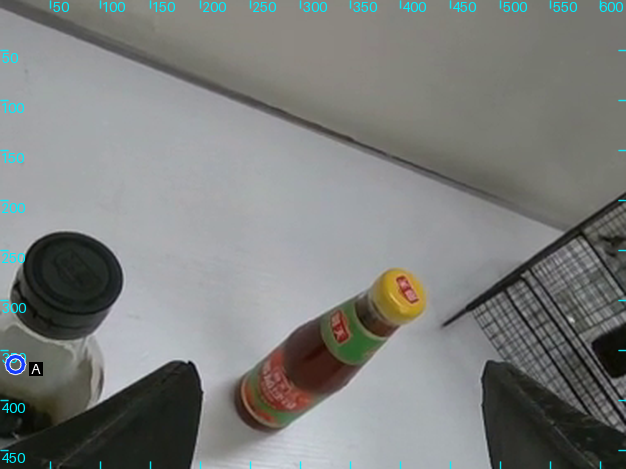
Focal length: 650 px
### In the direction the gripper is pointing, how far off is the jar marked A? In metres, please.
0.049 metres.

